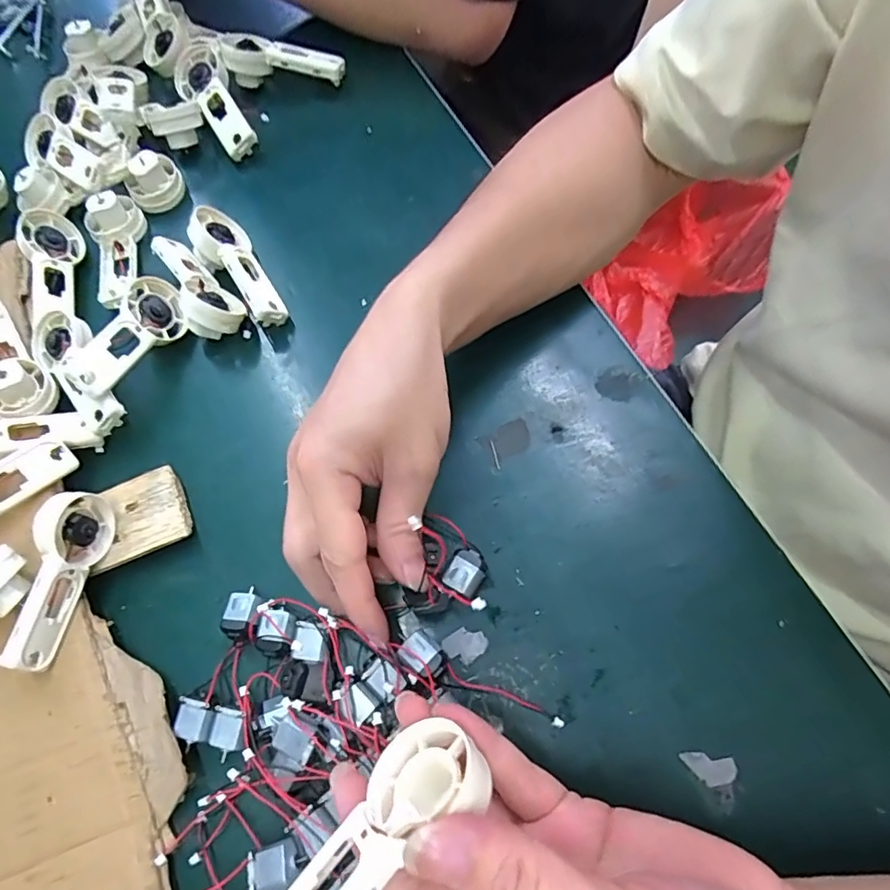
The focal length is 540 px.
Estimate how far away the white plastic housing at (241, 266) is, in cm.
35.6
